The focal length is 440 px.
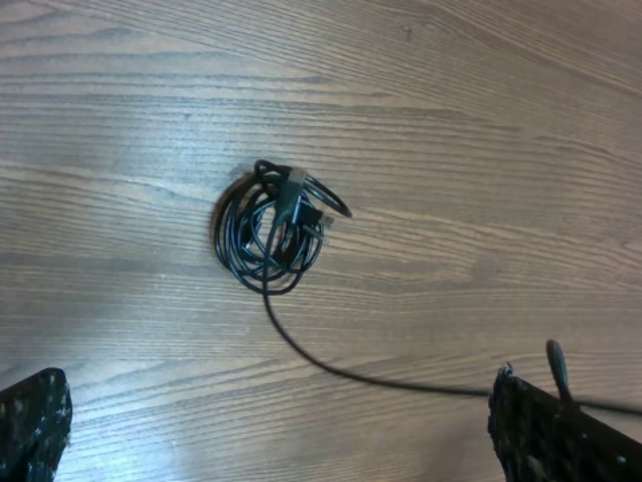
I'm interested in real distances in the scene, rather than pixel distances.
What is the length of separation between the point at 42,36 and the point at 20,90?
0.146ft

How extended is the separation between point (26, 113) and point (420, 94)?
37.4 cm

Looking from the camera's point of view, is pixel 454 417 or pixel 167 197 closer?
pixel 167 197

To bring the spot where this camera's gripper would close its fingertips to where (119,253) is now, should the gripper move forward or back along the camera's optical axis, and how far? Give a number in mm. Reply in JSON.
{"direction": "forward", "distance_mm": 265}

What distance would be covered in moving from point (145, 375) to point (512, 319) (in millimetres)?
454

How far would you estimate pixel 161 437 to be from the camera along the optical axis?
1.295 feet

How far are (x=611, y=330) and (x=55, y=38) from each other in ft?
2.578

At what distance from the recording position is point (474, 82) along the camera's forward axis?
0.505 m

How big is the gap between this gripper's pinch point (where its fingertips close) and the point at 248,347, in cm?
34.2

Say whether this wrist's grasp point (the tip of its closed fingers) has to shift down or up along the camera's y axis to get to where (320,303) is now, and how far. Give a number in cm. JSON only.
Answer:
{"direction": "down", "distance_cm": 3.0}

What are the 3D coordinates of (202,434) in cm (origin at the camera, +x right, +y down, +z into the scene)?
(-11.5, 18.8, 41.3)

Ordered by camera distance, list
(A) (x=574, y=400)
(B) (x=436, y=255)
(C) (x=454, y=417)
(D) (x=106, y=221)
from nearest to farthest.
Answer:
(D) (x=106, y=221)
(B) (x=436, y=255)
(C) (x=454, y=417)
(A) (x=574, y=400)

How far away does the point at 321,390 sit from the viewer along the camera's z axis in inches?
18.35

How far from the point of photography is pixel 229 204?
39.3cm

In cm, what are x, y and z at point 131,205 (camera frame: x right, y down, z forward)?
(-16.2, -3.0, 36.0)

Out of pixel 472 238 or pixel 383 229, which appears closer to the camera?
pixel 383 229

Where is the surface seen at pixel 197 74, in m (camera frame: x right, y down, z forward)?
(-0.108, -0.145, 0.371)

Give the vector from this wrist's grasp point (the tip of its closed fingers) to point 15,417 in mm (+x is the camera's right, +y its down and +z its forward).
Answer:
(-45, -3, -23)

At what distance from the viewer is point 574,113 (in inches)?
22.95

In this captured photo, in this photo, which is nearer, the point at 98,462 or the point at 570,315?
the point at 98,462

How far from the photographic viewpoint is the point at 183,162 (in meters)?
0.375

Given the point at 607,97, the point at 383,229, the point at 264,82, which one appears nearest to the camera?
the point at 264,82

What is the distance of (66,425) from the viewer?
89mm

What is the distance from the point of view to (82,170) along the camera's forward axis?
0.339 m

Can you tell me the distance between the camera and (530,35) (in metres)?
0.533

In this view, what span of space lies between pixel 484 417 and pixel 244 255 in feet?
1.319

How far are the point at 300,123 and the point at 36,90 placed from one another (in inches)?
8.81
